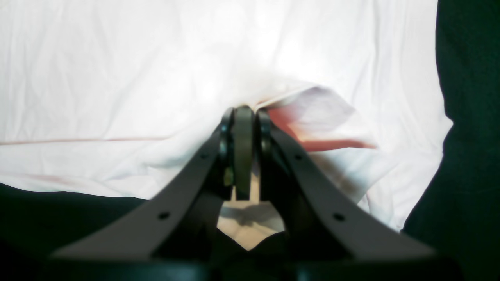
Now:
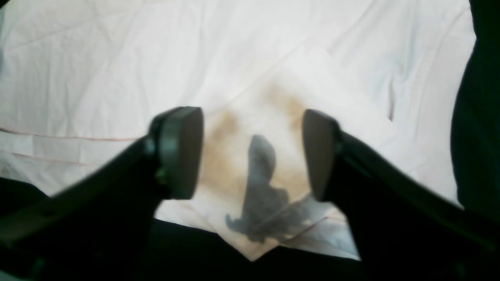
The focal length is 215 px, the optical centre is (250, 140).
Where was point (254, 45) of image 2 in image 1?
out of view
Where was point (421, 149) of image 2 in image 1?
[401, 76]
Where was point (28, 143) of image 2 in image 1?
out of view
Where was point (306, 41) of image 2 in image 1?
out of view
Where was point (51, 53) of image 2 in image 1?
out of view
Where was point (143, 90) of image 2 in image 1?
[105, 34]
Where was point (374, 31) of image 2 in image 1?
out of view
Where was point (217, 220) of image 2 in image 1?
hidden
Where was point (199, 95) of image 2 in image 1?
[168, 34]
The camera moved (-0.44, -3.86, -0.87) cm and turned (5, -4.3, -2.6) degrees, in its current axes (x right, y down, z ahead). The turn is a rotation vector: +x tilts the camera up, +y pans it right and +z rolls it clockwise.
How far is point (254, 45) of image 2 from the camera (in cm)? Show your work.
Match in image 1: out of view, so can't triangulate
Estimated depth ~ 20.5 cm
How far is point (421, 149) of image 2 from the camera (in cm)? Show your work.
Match in image 1: (401, 76)
Lens distortion: small
Without the rotation = (401, 76) rotated by (-5, 4.3, 2.6) degrees = (425, 100)
Parallax in y = 100 - 149 = -49 px
Pixels from centre = 100 - 140 = -40 px
Depth = (focal length * move down - pixels from centre * move ahead) / parallax = (215 * (-3.86) - (-40) * (-0.87)) / (-49) = (-829.9 - 34.8) / (-49) = -864.7 / (-49) = 17.6 cm
